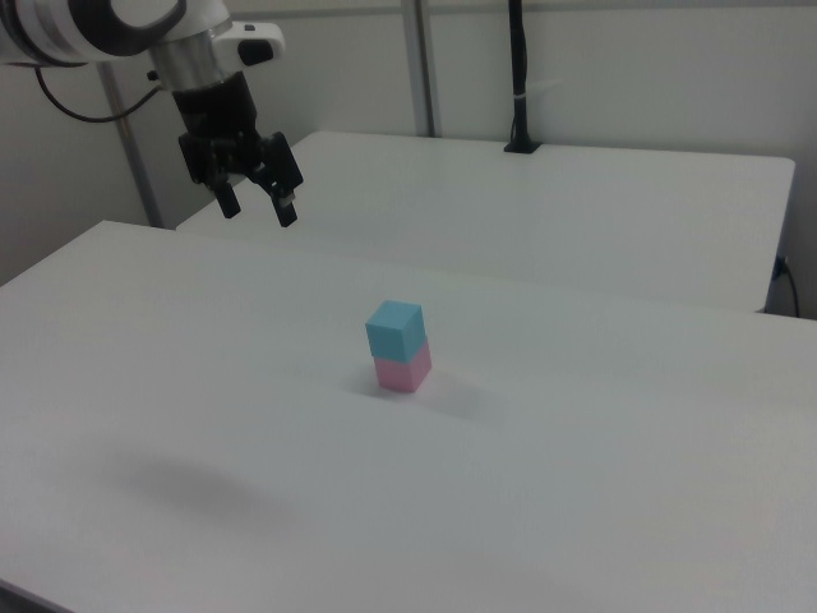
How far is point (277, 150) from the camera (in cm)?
79.6
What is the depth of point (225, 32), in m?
0.749
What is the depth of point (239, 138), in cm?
80.4
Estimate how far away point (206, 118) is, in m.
0.779
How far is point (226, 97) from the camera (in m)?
0.775
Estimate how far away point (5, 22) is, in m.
0.678
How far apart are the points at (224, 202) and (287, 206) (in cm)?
10.0
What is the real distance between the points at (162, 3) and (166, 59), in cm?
7.7
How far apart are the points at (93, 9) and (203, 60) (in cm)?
12.6
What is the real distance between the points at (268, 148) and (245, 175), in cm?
5.4
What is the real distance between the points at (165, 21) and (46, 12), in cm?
9.5
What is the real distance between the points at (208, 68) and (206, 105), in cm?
3.8
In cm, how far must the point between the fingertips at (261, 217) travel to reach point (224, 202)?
4.9
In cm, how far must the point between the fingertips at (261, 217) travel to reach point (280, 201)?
6.0
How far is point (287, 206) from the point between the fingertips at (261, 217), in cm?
6.1
